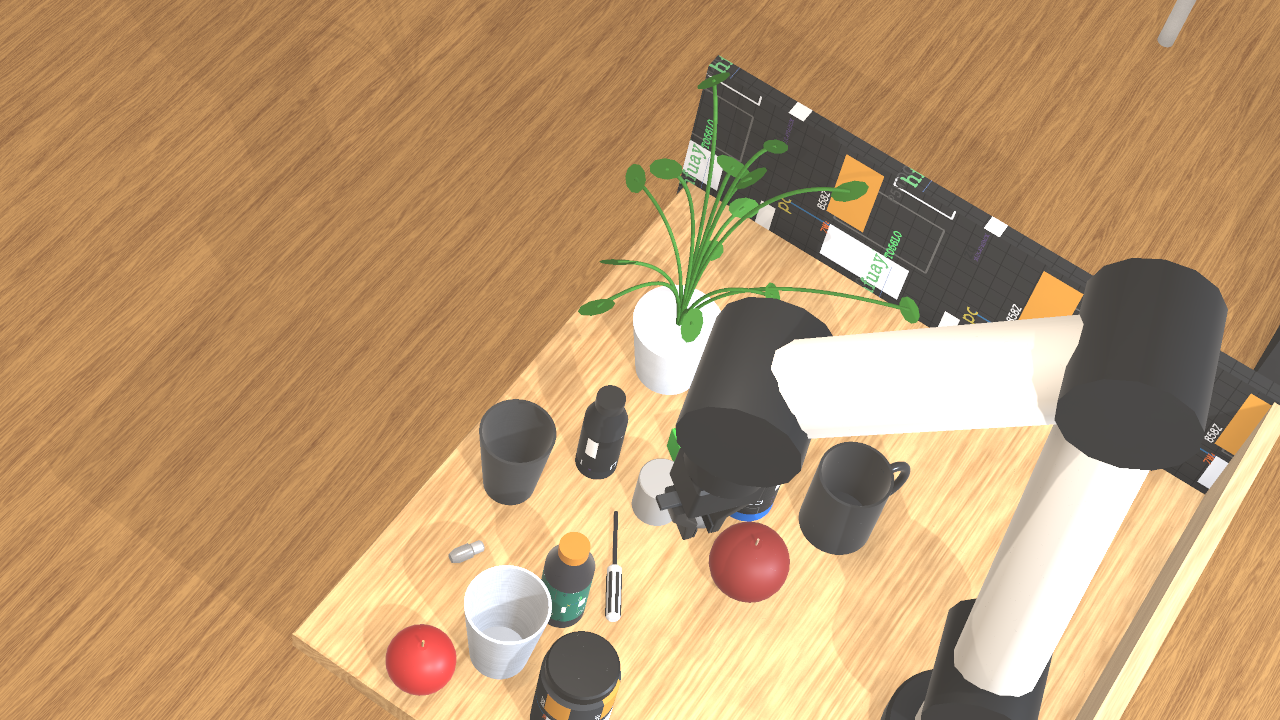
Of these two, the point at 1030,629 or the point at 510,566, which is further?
the point at 510,566

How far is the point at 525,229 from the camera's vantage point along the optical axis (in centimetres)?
304.4

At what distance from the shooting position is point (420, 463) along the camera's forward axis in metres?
2.797

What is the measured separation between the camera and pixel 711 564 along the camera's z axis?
2.031 meters

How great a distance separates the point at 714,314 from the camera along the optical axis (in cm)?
214.4

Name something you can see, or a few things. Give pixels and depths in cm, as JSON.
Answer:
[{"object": "jar", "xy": [577, 679], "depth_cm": 184.5}, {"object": "bottle", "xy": [602, 434], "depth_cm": 204.2}]

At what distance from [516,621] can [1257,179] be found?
5.988ft

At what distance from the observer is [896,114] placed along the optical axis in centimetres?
327.7

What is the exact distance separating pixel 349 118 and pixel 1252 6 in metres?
1.594

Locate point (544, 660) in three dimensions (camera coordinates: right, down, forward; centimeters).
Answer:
(-8.8, 27.8, 187.0)

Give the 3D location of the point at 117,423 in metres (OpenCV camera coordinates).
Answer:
(-0.715, 0.087, 2.765)

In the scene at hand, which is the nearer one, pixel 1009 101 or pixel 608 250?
pixel 608 250

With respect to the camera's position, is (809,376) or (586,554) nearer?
(809,376)

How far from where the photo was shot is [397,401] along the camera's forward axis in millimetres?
2847

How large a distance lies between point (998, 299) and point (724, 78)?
17.29 inches

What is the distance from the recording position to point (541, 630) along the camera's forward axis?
1.895 metres

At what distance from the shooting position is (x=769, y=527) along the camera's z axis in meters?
2.041

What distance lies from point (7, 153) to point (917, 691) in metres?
1.688
